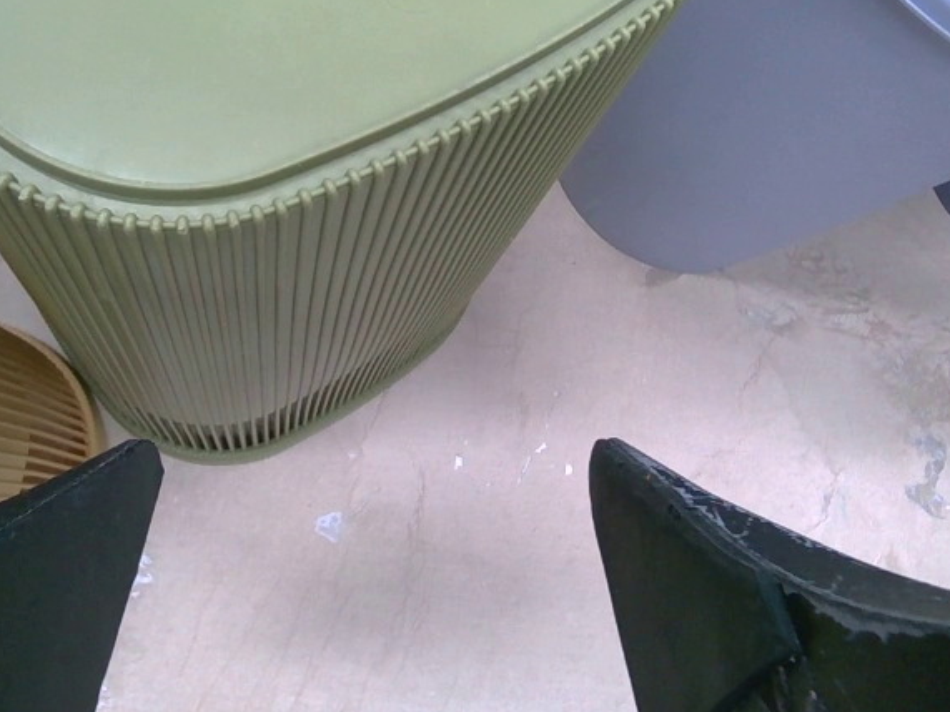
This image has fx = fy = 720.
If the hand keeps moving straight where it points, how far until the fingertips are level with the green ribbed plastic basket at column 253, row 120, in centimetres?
4.0 centimeters

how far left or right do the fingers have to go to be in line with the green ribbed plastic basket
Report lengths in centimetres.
Left by 2.3 centimeters

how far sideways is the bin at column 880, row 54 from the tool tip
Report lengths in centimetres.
Right by 18.1 centimeters

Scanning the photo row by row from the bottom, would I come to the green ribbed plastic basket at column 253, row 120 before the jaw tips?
No

